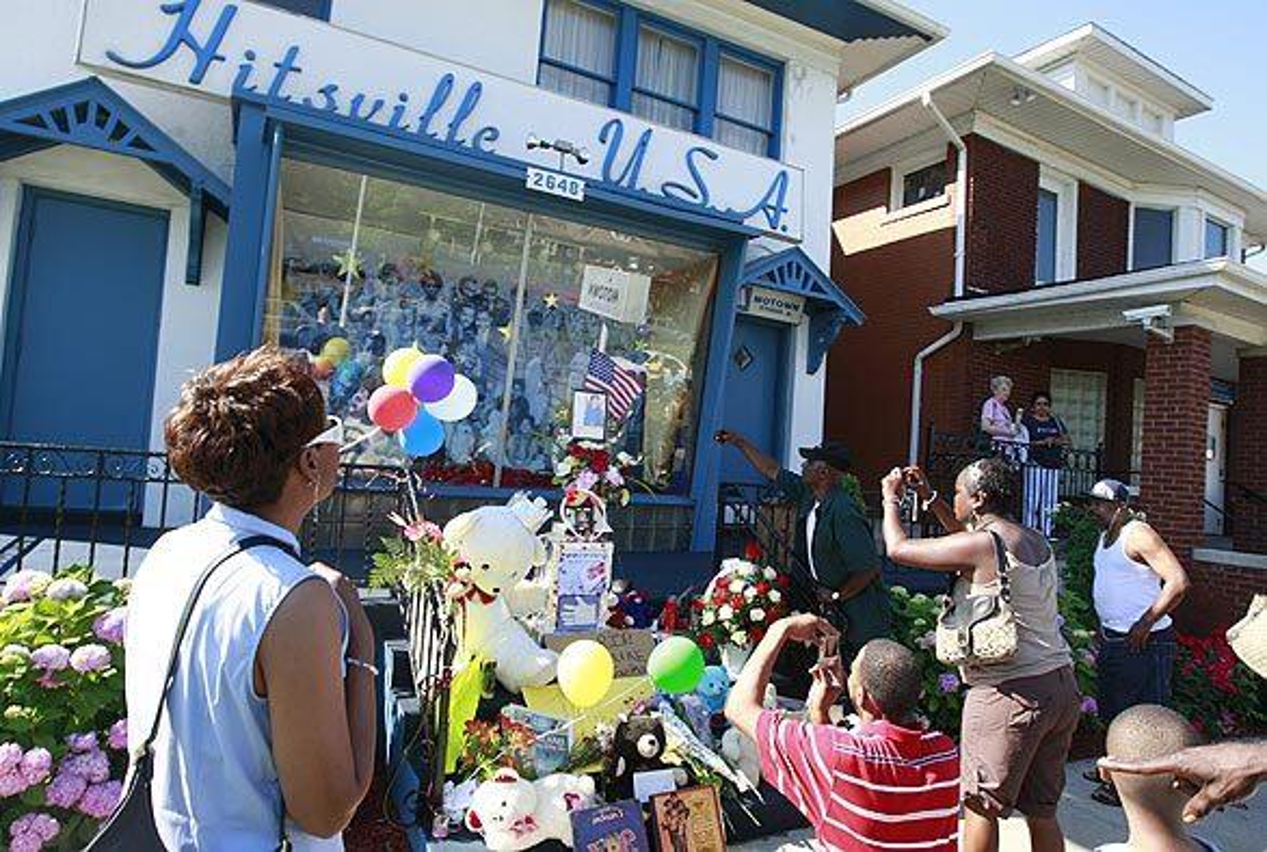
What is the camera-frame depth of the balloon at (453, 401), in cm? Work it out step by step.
Opposite edges: (437, 419), (475, 383)
True size parallel to the image plane: about 27.7 cm
Apparent size = sqrt((475 - 437)^2 + (419 - 383)^2) = 52 px
Focal length: about 780 px
Distance = focal length * true size / apparent size = 780 * 27.7 / 52 = 415.5 cm
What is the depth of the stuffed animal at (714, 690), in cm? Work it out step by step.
Opposite edges: (722, 666), (707, 711)
True size parallel to the image plane: about 27.9 cm
Apparent size = sqrt((722 - 707)^2 + (711 - 666)^2) = 47 px
Distance = focal length * true size / apparent size = 780 * 27.9 / 47 = 463.0 cm
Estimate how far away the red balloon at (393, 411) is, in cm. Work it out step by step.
Opposite edges: (367, 407), (419, 407)
True size parallel to the image plane: about 24.3 cm
Apparent size = 419 - 367 = 52 px
Distance = focal length * true size / apparent size = 780 * 24.3 / 52 = 364.5 cm
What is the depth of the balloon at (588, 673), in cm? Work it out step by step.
Opposite edges: (585, 639), (585, 708)
True size parallel to the image plane: about 31.4 cm
Apparent size = 708 - 639 = 69 px
Distance = focal length * true size / apparent size = 780 * 31.4 / 69 = 355.0 cm
